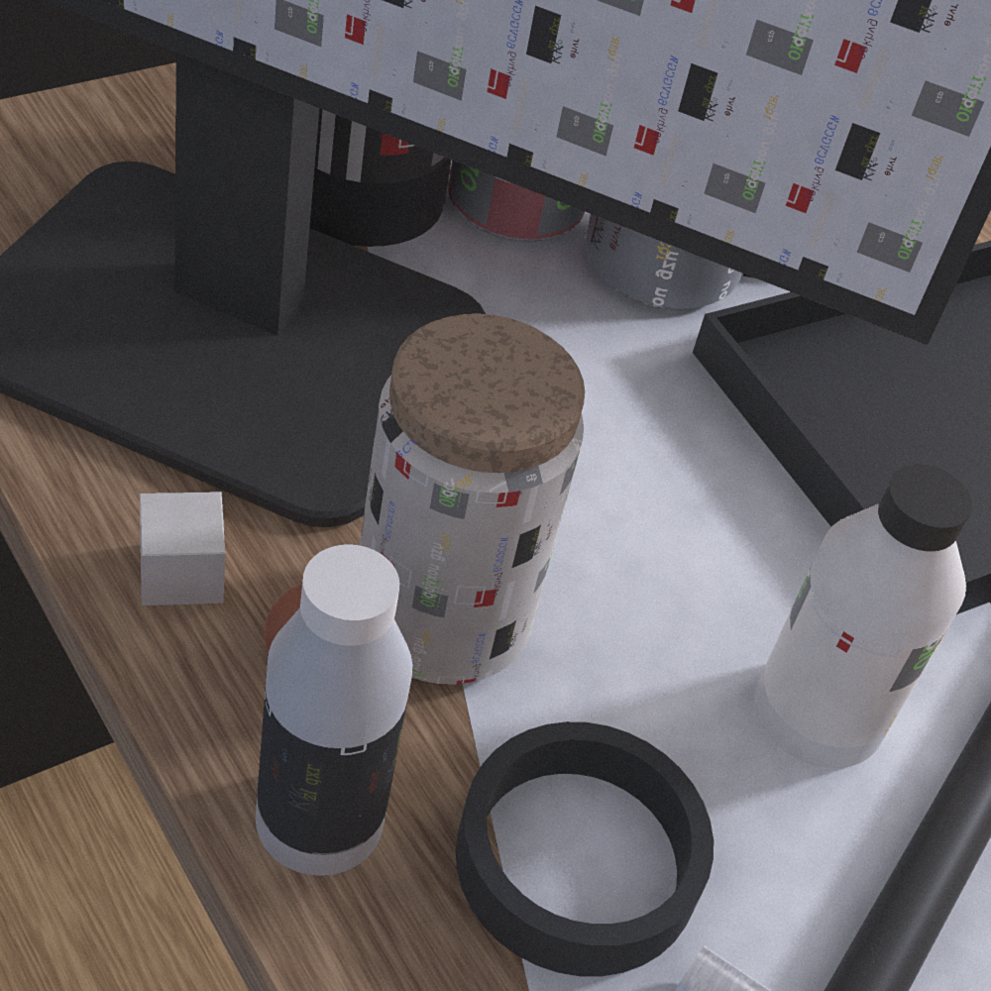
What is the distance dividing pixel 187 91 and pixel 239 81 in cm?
2.8

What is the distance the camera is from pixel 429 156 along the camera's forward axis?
81.0cm

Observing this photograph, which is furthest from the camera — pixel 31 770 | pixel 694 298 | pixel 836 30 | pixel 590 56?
pixel 31 770

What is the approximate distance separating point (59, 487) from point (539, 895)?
0.883 ft

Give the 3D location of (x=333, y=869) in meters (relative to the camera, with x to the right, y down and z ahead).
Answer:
(-0.059, 0.135, 0.597)

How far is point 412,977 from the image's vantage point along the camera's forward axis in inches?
22.75

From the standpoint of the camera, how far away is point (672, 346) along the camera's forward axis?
0.820 m

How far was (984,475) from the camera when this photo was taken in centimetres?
78.7

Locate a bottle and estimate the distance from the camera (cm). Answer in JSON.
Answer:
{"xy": [866, 621], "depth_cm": 59.8}

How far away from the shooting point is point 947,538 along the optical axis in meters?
0.580

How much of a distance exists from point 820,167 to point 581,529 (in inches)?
8.30

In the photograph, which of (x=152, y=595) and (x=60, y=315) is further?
(x=60, y=315)

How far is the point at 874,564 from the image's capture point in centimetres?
59.2

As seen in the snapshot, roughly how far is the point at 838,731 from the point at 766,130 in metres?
0.233

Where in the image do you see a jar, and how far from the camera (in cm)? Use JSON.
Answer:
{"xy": [472, 487], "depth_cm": 57.1}

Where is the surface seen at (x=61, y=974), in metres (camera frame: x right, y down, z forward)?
(-0.380, 0.420, 1.446)

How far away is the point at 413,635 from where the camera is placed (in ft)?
2.088

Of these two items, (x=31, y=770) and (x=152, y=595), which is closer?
(x=152, y=595)

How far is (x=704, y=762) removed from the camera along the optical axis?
656mm
